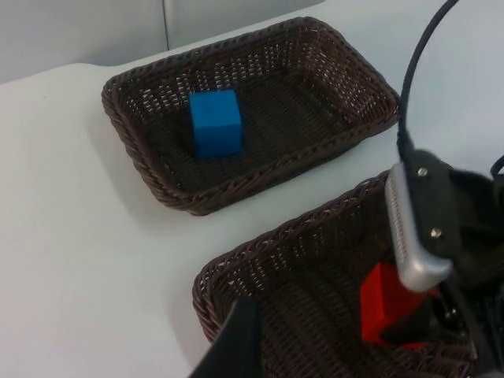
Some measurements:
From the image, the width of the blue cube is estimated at 49 millimeters.
